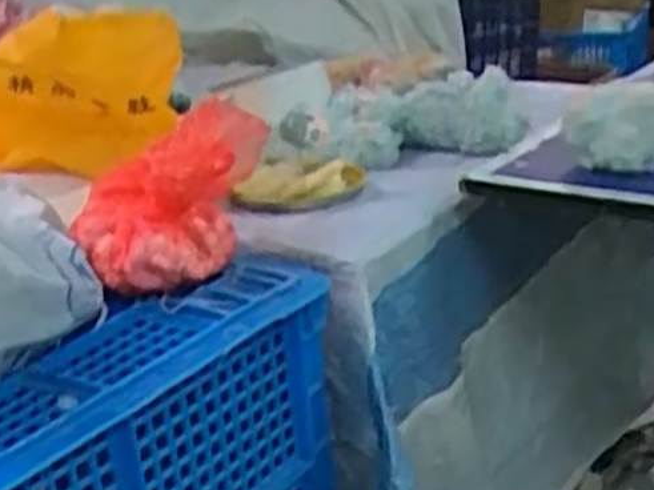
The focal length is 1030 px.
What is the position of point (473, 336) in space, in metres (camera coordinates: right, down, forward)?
(0.163, 0.102, 1.154)

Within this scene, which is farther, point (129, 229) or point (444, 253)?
point (444, 253)

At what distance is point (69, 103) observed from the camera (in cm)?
89.2

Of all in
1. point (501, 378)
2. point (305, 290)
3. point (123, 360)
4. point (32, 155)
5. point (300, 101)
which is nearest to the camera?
point (123, 360)

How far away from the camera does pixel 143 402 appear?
0.663 metres

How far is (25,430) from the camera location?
25.10 inches

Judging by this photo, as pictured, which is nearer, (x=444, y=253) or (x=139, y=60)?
(x=139, y=60)

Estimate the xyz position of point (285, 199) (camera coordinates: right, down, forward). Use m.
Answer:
(-0.036, -0.040, 0.903)

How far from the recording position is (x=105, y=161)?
2.932ft

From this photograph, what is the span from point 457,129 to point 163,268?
41.5cm

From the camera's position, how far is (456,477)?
96.3 cm

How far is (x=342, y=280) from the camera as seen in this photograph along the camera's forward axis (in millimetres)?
825

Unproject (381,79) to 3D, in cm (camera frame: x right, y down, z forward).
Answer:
(5.8, -17.5, 108.7)

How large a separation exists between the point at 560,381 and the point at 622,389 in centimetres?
20.9

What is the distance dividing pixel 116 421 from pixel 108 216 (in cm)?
19.4

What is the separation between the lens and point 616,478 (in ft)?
4.716

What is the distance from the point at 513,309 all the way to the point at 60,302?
1.974 feet

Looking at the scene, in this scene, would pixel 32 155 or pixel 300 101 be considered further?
pixel 300 101

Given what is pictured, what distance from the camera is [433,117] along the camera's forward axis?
1.056 meters

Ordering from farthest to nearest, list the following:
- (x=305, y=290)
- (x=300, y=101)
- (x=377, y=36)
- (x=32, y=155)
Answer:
(x=377, y=36) → (x=300, y=101) → (x=32, y=155) → (x=305, y=290)

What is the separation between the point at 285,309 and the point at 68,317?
7.22 inches

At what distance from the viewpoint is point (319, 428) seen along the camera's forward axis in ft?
2.795

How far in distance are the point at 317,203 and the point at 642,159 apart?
12.44 inches
